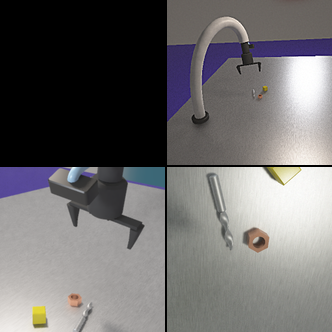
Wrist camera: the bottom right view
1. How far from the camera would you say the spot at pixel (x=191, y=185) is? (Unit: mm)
Roughly 254 millimetres from the viewpoint.
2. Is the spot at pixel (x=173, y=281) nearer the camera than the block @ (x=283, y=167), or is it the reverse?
the block @ (x=283, y=167)
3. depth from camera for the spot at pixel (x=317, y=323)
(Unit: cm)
39 centimetres from the camera.
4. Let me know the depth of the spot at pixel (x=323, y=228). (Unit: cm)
I'd say 31 centimetres.
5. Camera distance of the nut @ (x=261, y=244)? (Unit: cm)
It's about 30 centimetres away.
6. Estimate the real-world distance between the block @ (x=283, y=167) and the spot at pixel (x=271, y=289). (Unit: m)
They're about 0.18 metres apart.
